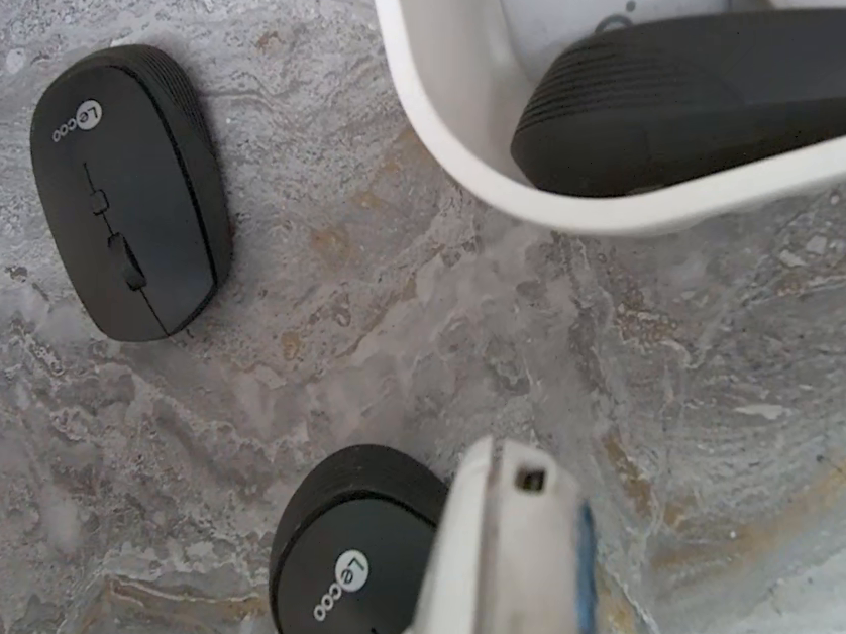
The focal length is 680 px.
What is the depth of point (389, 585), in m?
0.172
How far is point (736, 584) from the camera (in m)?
0.175
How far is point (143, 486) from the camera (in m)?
0.233
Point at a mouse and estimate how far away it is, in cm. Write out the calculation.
Location: (119, 133)
Opposite edges: (91, 54), (175, 333)
Apparent span = sqrt((175 - 91)^2 + (333 - 54)^2) = 291 px
Actual span ≈ 8.9 cm
Depth = focal length * actual span / apparent span = 680 * 8.9 / 291 = 20.8 cm
